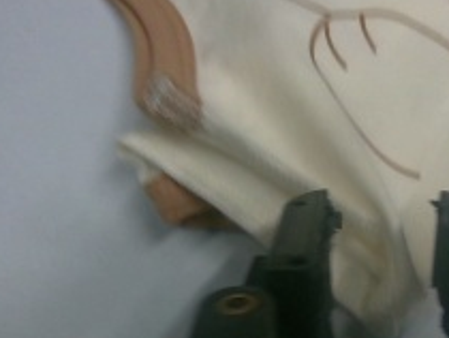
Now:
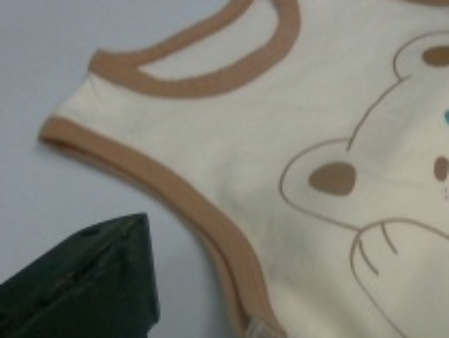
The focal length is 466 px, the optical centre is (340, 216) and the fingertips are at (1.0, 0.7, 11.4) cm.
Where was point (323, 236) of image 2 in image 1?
[279, 13]
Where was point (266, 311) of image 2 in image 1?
[185, 81]
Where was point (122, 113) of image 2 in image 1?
out of view
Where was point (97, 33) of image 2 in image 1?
out of view
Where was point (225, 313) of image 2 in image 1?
[138, 94]
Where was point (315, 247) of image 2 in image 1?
[266, 25]
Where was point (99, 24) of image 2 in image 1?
out of view
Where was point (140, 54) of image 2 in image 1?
out of view
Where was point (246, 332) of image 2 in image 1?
[146, 96]
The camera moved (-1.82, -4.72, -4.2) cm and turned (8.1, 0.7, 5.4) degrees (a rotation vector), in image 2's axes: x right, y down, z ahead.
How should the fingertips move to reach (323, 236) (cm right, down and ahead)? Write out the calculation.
In image 1: (279, 13)
Lens distortion: small
With the camera's turn undone = (279, 13) rotated by (-8.1, -0.7, -5.4) degrees = (261, 93)
Shift in y = 93 - 236 = -143 px
Pixels from centre = 93 - 216 = -123 px
Depth = (focal length * move down - pixels from centre * move ahead) / shift = (466 * (-4.72) - (-123) * (-4.2)) / (-143) = (-2199.52 - 516.6) / (-143) = -2716.12 / (-143) = 19.0 cm
Right of the camera = (x - centre x) * depth / focal length = (323 - 340) * 19.0 / 466 = -0.7 cm
Down from the camera = (y - centre y) * depth / focal length = (236 - 216) * 19.0 / 466 = 0.8 cm
From the fingertips = (right, down, depth) - fingertips = (-0.7, 0.8, 19.0) - (1.0, 0.7, 11.4) = (-1.7, 0.1, 7.6) cm
Between the fingers? no
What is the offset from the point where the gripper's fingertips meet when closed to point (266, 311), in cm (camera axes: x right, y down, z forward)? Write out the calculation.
In image 1: (185, 81)
Lens distortion: small
With the camera's turn undone = (185, 81) rotated by (-8.1, -0.7, -5.4) degrees = (174, 164)
Shift in y = 164 - 311 = -147 px
Pixels from centre = 164 - 216 = -52 px
Depth = (focal length * move down - pixels from centre * move ahead) / shift = (466 * (-4.72) - (-52) * (-4.2)) / (-147) = (-2199.52 - 218.4) / (-147) = -2417.92 / (-147) = 16.4 cm
Right of the camera = (x - centre x) * depth / focal length = (266 - 340) * 16.4 / 466 = -2.6 cm
Down from the camera = (y - centre y) * depth / focal length = (311 - 216) * 16.4 / 466 = 3.3 cm
From the fingertips = (right, down, depth) - fingertips = (-2.6, 3.3, 16.4) - (1.0, 0.7, 11.4) = (-3.6, 2.6, 5.0) cm
Between the fingers? no
